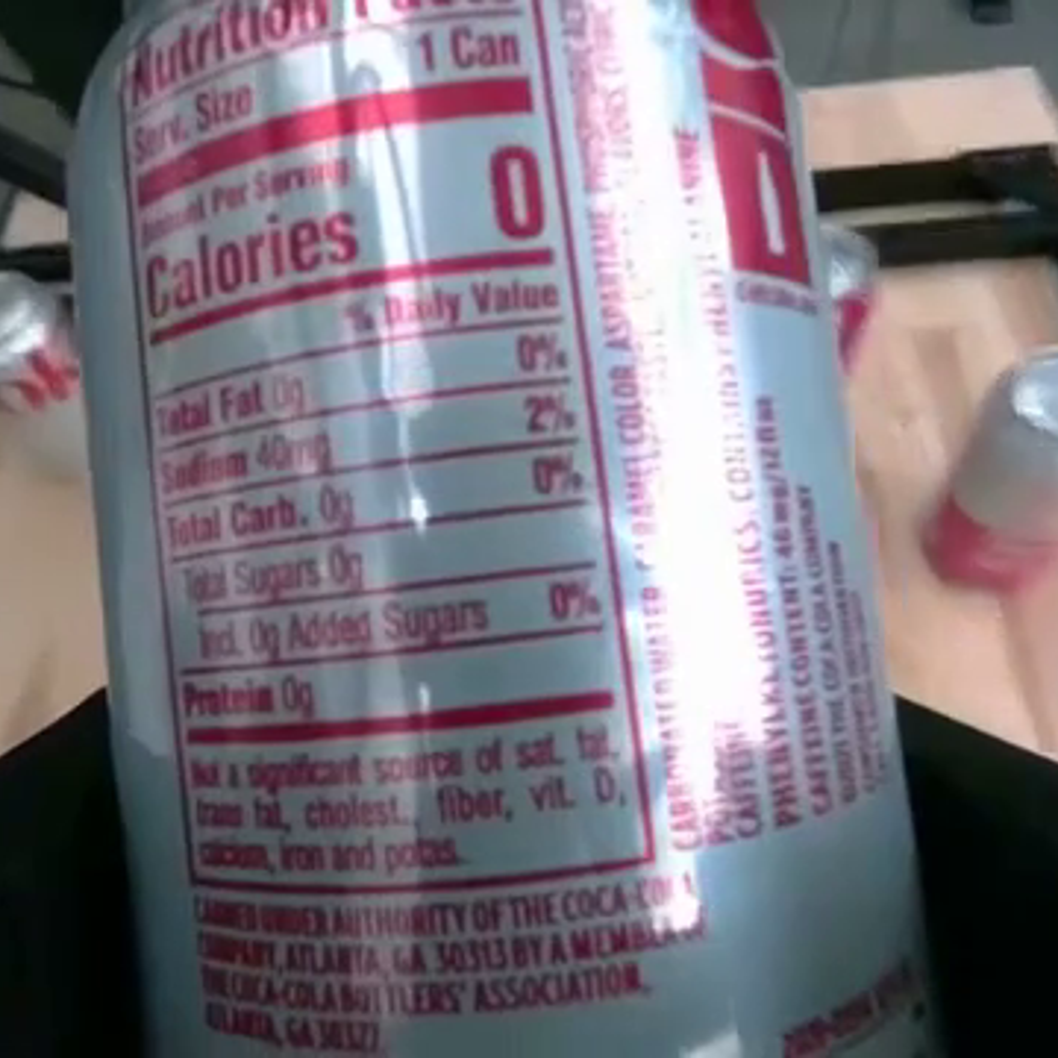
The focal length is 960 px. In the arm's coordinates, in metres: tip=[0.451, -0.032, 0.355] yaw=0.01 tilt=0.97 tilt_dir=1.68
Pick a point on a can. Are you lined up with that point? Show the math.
Can: at (468, 530)
Where the gripper would land if lowered vertically: (518, 690)
Offset right in the image: about -0.001 m
Offset up in the image: about -0.011 m, after correcting for the viewing angle (in raw pixels, the point is above the landing spot)
Image right, in the arm's axes = (cos(yaw), sin(yaw)) = (cos(0.01), sin(0.01)) = (1.000, 0.010)
Image up, in the arm's axes = (-sin(yaw), cos(yaw)) = (-0.010, 1.000)
Move = offset right * image right + offset up * image up = -0.001 * (1.000, 0.010) + (-0.011) * (-0.010, 1.000) = (-0.001, -0.011) m
Goal = tip + move = (0.451, -0.032) + (-0.001, -0.011) = (0.450, -0.043) m
Length of the move = sqrt((-0.001)^2 + (-0.011)^2) = 0.011 m
Lined up (within 0.02 m)? 0.011 < 0.02, so yes
